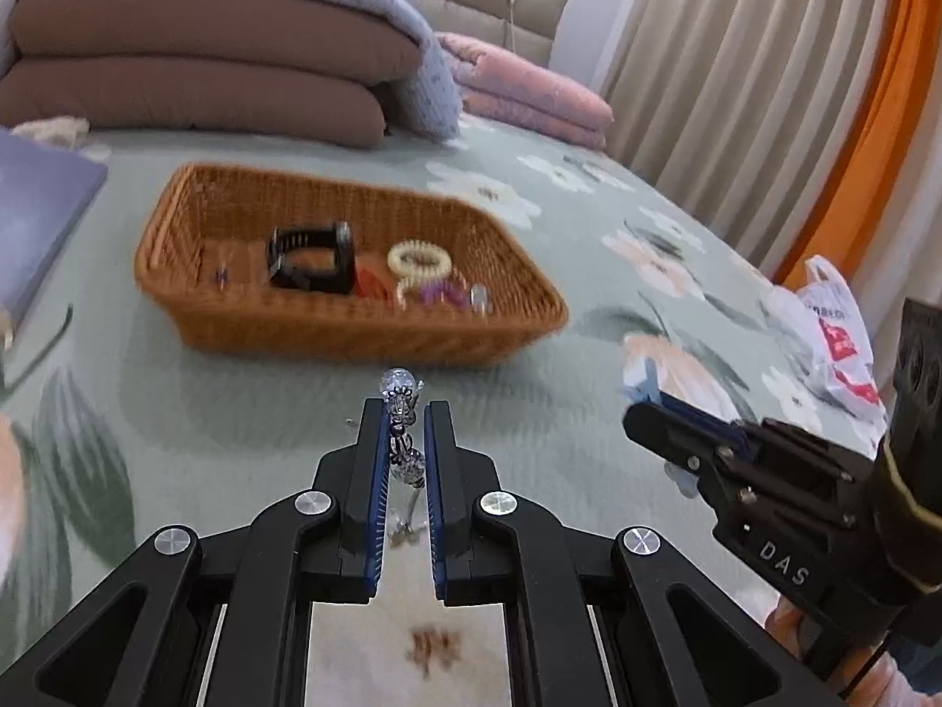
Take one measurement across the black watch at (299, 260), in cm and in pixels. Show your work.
Actual size ≈ 5.9 cm
Opposite edges: (267, 262), (354, 258)
Size in pixels = √((354 - 267)² + (262 - 258)²) = 87 px
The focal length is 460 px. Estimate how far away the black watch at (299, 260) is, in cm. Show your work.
Distance from the camera = focal length · actual size / size in pixels = 460 · 5.9 / 87 = 31.2 cm
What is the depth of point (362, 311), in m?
0.247
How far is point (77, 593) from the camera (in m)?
0.125
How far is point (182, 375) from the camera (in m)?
0.246
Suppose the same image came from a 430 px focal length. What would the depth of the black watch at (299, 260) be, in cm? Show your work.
Distance from the camera = focal length · actual size / size in pixels = 430 · 5.9 / 87 = 29.2 cm
